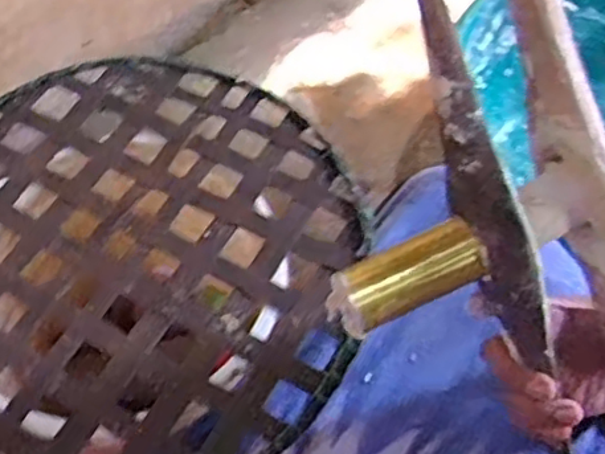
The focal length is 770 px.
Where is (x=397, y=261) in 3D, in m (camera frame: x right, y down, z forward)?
(0.049, 0.017, 0.406)

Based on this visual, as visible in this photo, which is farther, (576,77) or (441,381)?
(441,381)

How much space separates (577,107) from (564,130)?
0.060 feet

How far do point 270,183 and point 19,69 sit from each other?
0.36 meters

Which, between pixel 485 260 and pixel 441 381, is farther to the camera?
pixel 441 381

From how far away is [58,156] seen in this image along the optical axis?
1.912 ft

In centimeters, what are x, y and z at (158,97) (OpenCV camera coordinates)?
(-11.6, -10.4, 60.7)

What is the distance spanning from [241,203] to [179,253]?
0.192 feet

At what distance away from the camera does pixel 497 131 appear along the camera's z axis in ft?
3.04

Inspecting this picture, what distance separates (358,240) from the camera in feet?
1.79

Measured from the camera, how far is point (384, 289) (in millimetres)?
398

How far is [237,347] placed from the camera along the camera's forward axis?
49.6 centimetres

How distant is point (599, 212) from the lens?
41.5 centimetres

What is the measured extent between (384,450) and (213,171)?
0.23m

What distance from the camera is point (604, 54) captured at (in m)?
0.95

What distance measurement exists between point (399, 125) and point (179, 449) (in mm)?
533

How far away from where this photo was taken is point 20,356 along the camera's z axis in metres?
0.49

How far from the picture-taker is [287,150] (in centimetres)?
58.1

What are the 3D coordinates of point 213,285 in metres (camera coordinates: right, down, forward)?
(-0.060, 0.039, 0.520)

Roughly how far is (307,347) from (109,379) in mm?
128
